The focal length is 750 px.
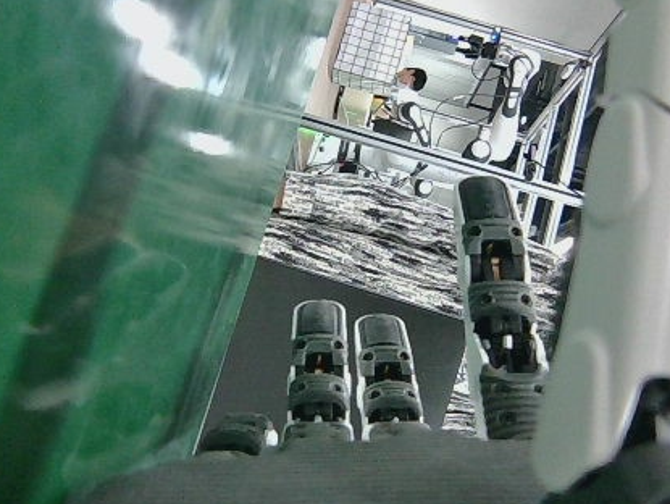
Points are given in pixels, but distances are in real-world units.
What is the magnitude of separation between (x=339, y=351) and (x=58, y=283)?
0.519 ft

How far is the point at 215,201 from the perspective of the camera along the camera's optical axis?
14.3cm

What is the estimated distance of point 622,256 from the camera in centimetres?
7.2

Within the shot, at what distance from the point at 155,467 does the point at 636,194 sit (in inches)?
2.66

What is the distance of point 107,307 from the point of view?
10.0cm

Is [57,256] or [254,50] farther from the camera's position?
[254,50]

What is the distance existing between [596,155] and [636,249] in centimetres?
1.1

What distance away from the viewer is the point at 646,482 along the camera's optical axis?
65 mm

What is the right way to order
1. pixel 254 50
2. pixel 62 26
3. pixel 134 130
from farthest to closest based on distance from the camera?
1. pixel 254 50
2. pixel 134 130
3. pixel 62 26

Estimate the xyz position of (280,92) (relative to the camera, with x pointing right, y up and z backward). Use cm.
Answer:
(-1.4, 4.1, -19.3)

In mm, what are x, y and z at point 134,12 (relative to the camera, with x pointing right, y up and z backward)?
(-22, 26, -81)

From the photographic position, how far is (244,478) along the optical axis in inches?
3.59

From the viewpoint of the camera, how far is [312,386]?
0.22 m

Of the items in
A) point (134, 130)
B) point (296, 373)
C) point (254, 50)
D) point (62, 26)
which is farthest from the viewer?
point (296, 373)

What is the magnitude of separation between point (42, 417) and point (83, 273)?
0.058ft

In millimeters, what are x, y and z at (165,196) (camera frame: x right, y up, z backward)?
(-25, 8, -111)

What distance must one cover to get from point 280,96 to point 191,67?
0.299 ft

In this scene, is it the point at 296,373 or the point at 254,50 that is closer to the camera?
the point at 254,50

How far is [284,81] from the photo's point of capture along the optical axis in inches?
7.59

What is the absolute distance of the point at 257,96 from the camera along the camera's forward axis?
159 millimetres

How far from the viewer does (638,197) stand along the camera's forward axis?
0.07 metres

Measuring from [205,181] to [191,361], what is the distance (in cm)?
5.6

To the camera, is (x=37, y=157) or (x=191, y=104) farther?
(x=191, y=104)
